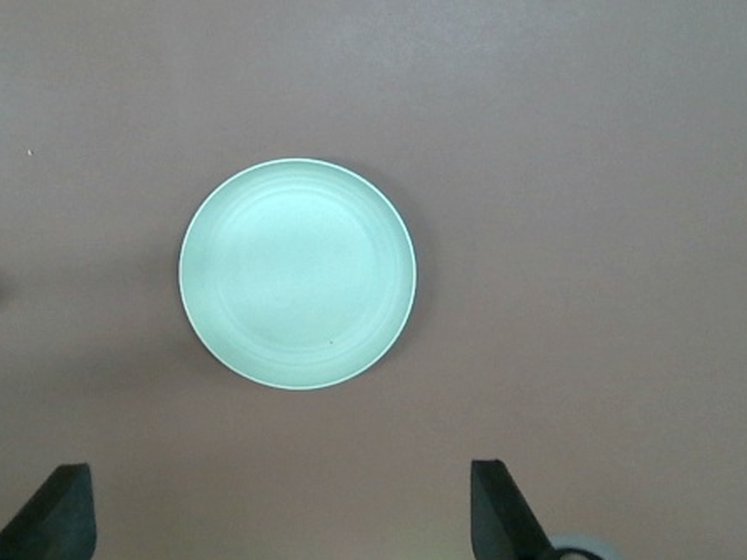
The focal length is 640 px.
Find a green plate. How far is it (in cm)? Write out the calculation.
Pixel: (296, 250)
Opposite edges: (180, 274), (415, 274)
Apparent size = 415 - 180 = 235 px
Actual size: about 22.3 cm
Distance = focal length * actual size / apparent size = 640 * 22.3 / 235 = 60.7 cm
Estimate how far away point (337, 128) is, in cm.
60.6
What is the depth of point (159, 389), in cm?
65.7
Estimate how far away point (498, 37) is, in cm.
58.8
